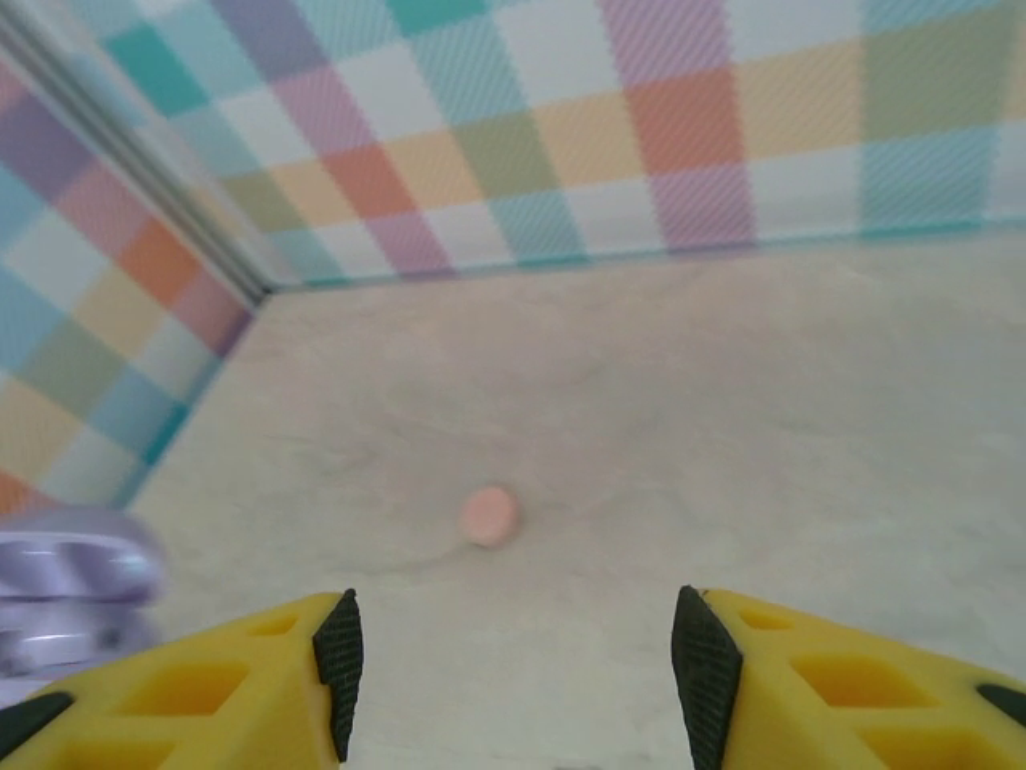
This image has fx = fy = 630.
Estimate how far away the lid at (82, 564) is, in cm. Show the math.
Physical size ≈ 2.0 cm
Endpoints: (82, 507), (82, 599)
Apparent size = 599 − 507 = 92 px
Depth = focal length × physical size ÷ apparent size = 630 × 2.0 ÷ 92 = 13.7 cm
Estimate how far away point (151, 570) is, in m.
0.136
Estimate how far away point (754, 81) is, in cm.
48.7
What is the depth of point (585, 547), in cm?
46.9
